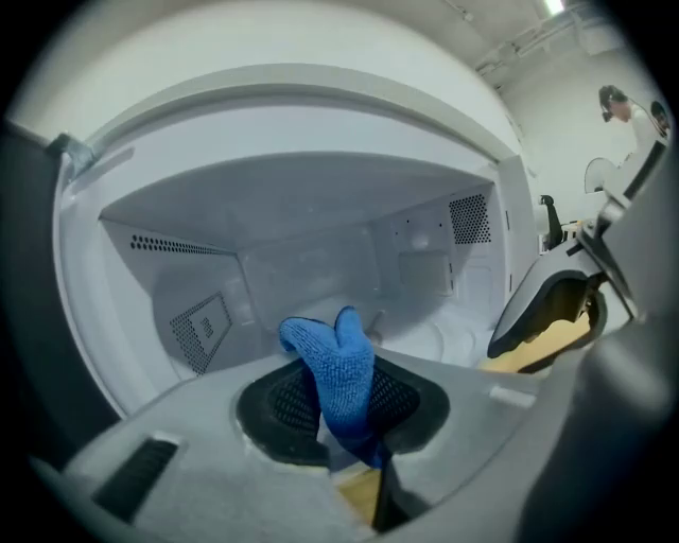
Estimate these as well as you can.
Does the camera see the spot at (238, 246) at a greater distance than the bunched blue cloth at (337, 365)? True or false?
True
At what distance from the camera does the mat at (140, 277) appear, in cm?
I can't tell, because I don't see any mat.
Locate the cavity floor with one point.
(435, 337)
